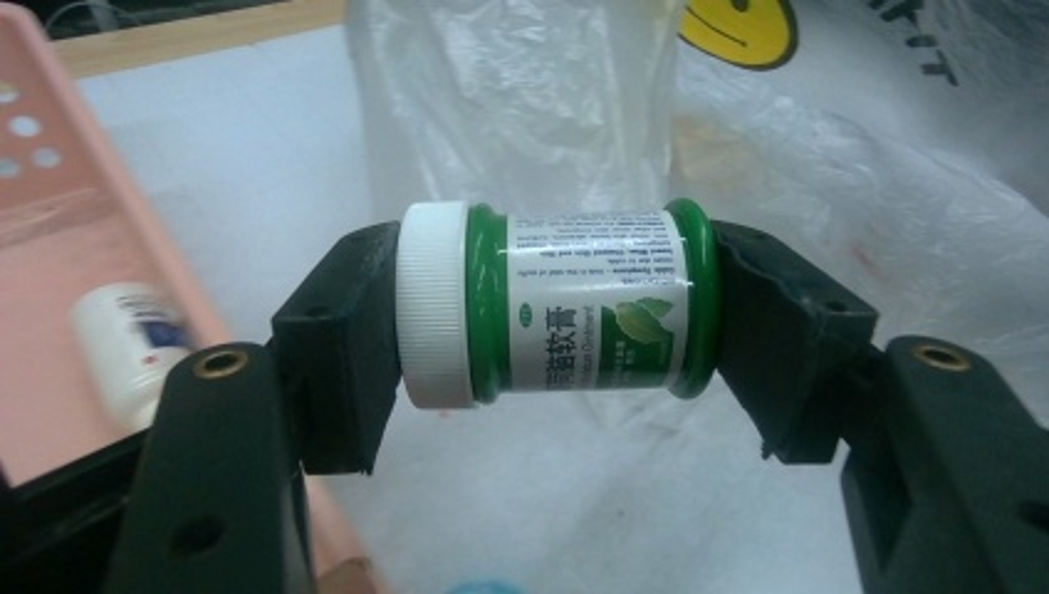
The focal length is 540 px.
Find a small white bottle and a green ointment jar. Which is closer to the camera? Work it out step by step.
Small white bottle: at (132, 335), depth ≈ 17.9 cm
Green ointment jar: at (555, 303), depth ≈ 8.4 cm
Compare the depths: 8.4 < 17.9
Answer: green ointment jar
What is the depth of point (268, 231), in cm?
26.0
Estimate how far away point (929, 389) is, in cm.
6.1
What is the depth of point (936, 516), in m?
0.051
